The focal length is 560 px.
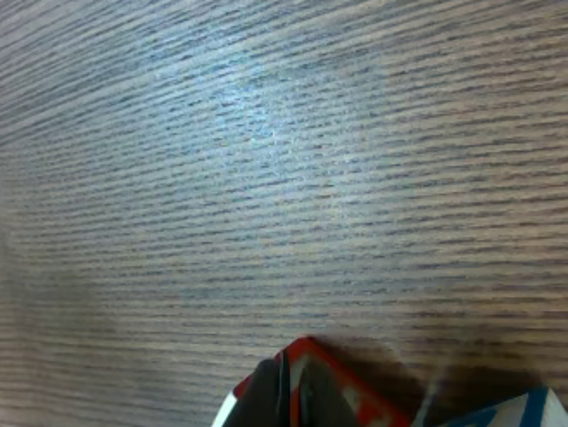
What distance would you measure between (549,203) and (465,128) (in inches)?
0.78

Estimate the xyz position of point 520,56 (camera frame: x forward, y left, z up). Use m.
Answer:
(0.096, -0.042, 0.028)

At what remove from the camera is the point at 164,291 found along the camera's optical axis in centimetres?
14.9

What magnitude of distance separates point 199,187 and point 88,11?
0.190ft

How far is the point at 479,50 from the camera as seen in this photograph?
99 millimetres

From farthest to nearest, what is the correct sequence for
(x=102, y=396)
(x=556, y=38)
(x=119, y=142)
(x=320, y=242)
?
(x=102, y=396) → (x=119, y=142) → (x=320, y=242) → (x=556, y=38)

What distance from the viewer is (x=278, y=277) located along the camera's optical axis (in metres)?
0.13

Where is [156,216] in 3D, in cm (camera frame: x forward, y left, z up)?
(14.6, 3.3, -0.1)

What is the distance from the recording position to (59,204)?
16.5cm

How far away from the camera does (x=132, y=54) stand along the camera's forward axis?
142 millimetres

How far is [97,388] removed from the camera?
170mm

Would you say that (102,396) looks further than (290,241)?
Yes

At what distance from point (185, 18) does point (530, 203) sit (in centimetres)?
8.7

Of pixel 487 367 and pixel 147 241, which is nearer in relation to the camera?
pixel 487 367

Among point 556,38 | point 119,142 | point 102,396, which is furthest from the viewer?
point 102,396

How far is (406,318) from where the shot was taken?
115mm

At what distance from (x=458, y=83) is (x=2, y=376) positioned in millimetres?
177

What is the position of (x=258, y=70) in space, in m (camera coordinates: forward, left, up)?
(0.123, 0.006, 0.032)

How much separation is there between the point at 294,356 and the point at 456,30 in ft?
0.24

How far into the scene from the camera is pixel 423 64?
0.10 metres

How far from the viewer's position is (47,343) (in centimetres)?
17.9

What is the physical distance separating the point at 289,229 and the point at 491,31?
58 millimetres

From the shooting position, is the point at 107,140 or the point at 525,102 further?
the point at 107,140
